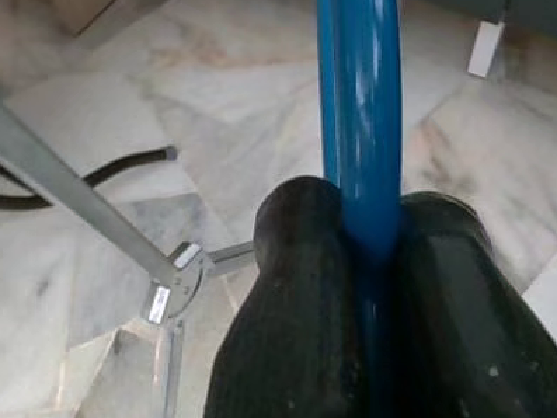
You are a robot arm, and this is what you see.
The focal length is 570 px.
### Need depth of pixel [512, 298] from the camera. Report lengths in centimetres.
Approximately 6.5 centimetres.

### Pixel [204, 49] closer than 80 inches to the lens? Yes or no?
Yes.

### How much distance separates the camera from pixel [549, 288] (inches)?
Approximately 30.9 inches.

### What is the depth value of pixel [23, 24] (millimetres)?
Approximately 1132 millimetres.

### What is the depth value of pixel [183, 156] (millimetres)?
Approximately 949 millimetres.

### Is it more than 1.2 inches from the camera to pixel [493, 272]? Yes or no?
Yes.

